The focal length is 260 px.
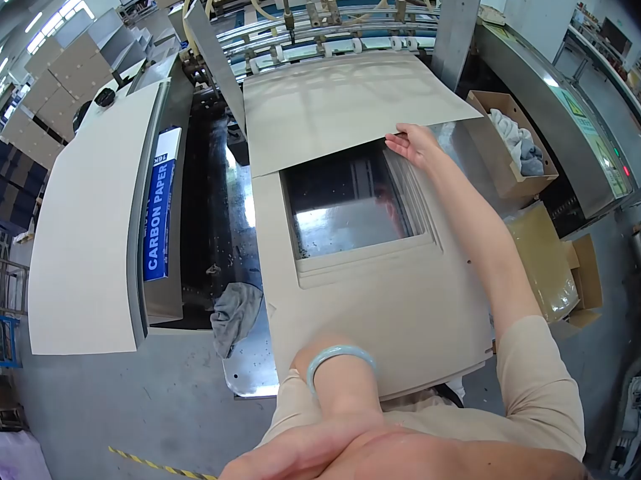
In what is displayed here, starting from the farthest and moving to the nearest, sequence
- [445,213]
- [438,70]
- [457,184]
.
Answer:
[438,70]
[445,213]
[457,184]

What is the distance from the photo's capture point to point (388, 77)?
0.524 metres

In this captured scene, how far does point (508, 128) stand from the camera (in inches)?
16.85

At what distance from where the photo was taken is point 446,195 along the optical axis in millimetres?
371

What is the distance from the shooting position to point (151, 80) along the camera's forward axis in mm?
457

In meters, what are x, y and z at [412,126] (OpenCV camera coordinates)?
(0.166, -0.202, 0.409)

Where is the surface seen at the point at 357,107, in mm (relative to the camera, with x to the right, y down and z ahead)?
(82, -284, 498)

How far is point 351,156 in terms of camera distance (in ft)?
2.179

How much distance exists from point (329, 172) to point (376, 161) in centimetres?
13.4

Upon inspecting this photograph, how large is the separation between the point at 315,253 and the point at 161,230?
301 mm

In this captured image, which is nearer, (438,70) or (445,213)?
(445,213)

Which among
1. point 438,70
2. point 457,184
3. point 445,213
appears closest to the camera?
point 457,184

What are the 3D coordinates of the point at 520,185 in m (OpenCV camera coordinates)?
(0.481, -0.134, 0.473)

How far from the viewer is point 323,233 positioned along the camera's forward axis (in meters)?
0.537

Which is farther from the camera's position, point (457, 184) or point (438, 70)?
point (438, 70)

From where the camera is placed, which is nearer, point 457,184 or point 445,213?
point 457,184

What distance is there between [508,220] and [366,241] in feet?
1.171

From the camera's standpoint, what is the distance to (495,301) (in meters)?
0.276

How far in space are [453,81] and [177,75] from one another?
0.715 metres

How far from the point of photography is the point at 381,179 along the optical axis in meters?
0.649

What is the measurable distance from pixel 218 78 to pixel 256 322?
478 millimetres

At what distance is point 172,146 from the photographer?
0.341m

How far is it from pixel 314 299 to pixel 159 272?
227mm
